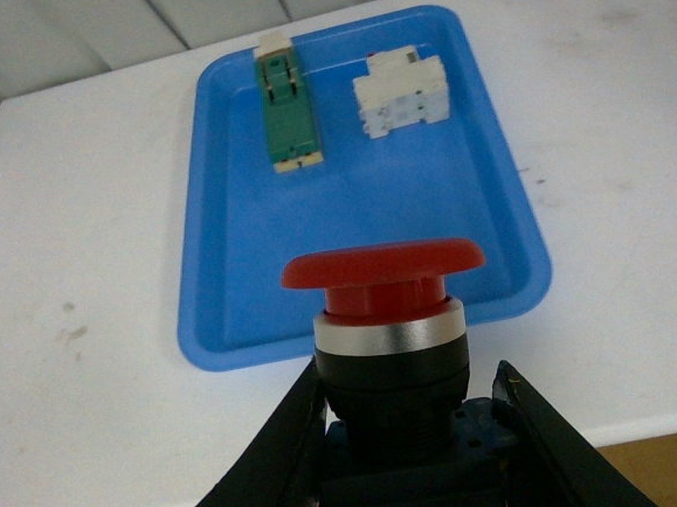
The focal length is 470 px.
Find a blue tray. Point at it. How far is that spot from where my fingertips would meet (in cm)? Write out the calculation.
Where the fingertips would meet: pixel (401, 359), depth ≈ 10.2 cm
Blue tray: pixel (440, 179), depth ≈ 39.3 cm
Forward = object depth - fingertip depth = 39.3 - 10.2 = 29.1 cm
Right of the fingertips ≈ 5.8 cm
Down from the fingertips ≈ -9.0 cm
Distance = √(forward² + right² + down²) = √(29.1² + 5.8² + (-9.0)²) = 31.0 cm
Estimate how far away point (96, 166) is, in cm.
48.0
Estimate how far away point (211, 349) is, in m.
0.338
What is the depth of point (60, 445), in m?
0.345
